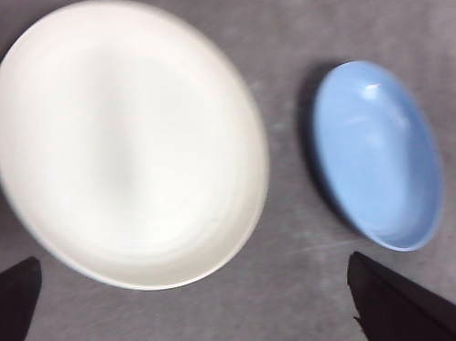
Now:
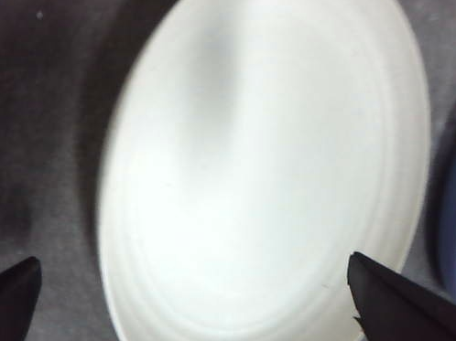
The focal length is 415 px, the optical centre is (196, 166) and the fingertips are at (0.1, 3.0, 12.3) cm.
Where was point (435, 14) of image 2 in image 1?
[247, 36]
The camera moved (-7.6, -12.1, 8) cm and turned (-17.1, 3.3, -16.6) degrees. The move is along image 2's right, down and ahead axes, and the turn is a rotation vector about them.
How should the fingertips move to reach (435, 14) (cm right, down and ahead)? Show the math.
In image 1: (247, 36)
Lens distortion: small
Without the rotation = (247, 36) rotated by (17.1, -3.3, 16.6) degrees = (288, -94)
Disparity in x = 288 - 435 = -147 px
Pixels from centre = 288 - 196 = 92 px
Depth = (focal length * move right - pixels from centre * move ahead) / disparity = (415 * (-7.6) - 92 * 8) / (-147) = (-3154 - 736) / (-147) = -3890 / (-147) = 26.5 cm
Right of the camera = (x - centre x) * depth / focal length = (435 - 196) * 26.5 / 415 = 15.3 cm
Down from the camera = (y - centre y) * depth / focal length = (14 - 166) * 26.5 / 415 = -9.7 cm
Offset = (right, down, depth) - fingertips = (15.3, -9.7, 26.5) - (0.1, 3.0, 12.3) = (15.2, -12.7, 14.2) cm
Between the fingers? no
